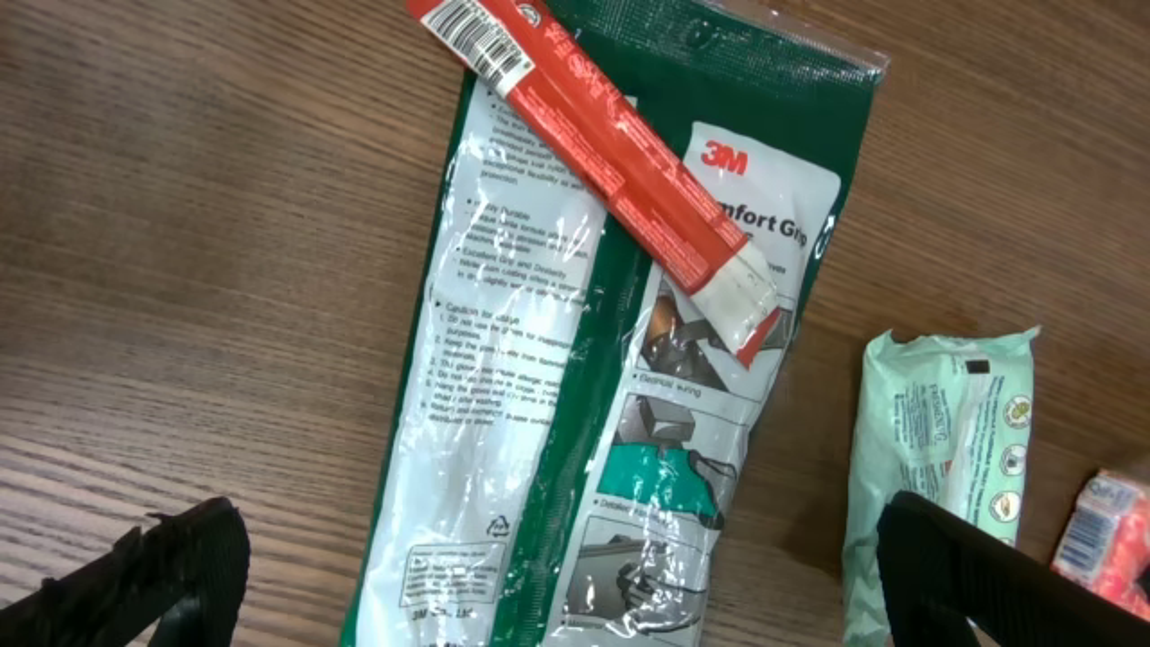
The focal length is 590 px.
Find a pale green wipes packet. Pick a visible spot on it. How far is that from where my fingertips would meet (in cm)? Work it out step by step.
Where the fingertips would meet: at (570, 530), depth ≈ 9.5 cm
Pale green wipes packet: at (947, 385), depth ≈ 20.6 cm
Forward = object depth − fingertip depth = 20.6 − 9.5 = 11.1 cm
Right of the fingertips ≈ 13.3 cm
Down from the fingertips ≈ -1.2 cm
Straight-line distance = √(forward² + right² + down²) = √(11.1² + 13.3² + (-1.2)²) = 17.4 cm
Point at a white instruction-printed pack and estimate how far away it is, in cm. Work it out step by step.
Position in the image: (581, 403)
Edge pixels: (420, 296), (771, 384)
Size in pixels = √((771 − 420)² + (384 − 296)²) = 362 px
Actual size ≈ 12.3 cm
Distance from the camera = focal length × actual size / size in pixels = 590 × 12.3 / 362 = 20.0 cm
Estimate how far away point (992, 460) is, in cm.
21.8
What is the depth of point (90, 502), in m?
0.187
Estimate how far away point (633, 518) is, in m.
0.208
